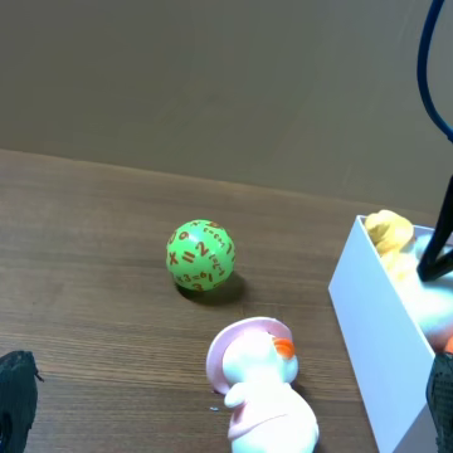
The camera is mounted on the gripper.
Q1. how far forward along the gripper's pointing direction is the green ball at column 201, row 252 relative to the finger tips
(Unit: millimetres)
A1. 236mm

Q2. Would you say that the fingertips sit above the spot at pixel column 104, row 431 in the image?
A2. Yes

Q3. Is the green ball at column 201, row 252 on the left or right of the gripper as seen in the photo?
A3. Left

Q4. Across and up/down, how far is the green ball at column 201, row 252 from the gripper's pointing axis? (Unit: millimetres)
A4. Left by 29mm / down by 102mm

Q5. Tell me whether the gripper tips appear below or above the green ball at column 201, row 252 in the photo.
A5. Below

